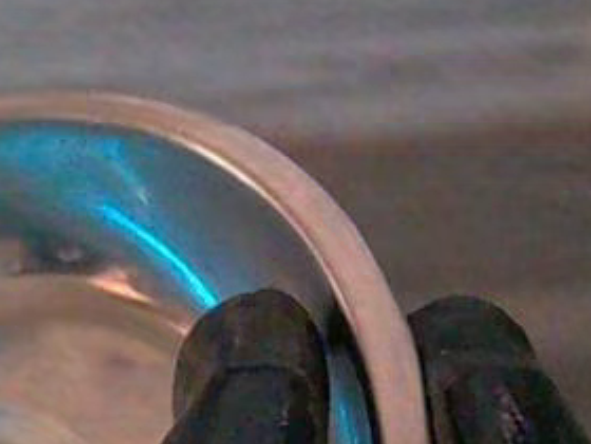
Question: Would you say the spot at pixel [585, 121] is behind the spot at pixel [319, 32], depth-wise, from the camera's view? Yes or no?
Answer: No

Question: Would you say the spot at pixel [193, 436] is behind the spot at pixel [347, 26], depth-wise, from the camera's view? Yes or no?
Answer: No

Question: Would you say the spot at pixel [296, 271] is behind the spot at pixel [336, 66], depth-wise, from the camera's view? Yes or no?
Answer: No

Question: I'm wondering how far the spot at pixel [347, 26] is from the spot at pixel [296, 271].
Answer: About 9 cm

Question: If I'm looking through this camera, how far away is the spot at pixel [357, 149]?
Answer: About 15 cm

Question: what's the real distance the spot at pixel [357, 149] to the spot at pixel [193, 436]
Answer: About 9 cm

